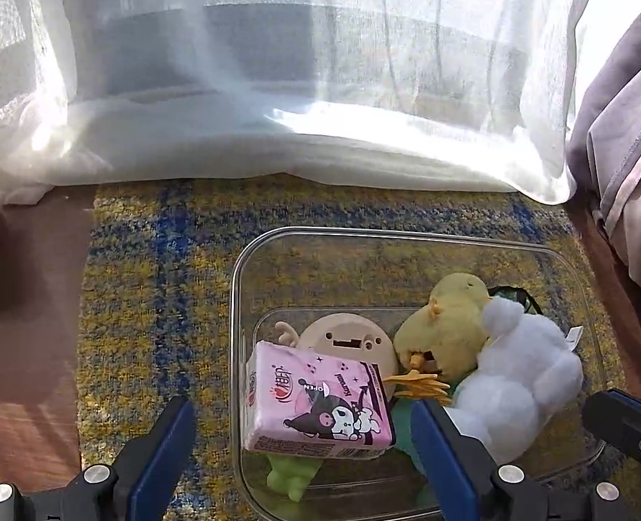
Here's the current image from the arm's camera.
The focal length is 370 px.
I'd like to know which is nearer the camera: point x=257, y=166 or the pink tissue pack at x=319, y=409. The pink tissue pack at x=319, y=409 is closest.
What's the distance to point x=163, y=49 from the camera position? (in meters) Roughly 0.266 m from the viewpoint.
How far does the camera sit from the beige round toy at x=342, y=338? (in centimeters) It's roughly 22.2 cm from the lens.
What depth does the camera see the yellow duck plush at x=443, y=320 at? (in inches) Depth: 7.9 in.
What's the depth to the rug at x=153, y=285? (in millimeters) I'd estimate 256 mm.
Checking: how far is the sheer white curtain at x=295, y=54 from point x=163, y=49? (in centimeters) Roughly 11.8 cm in a straight line.
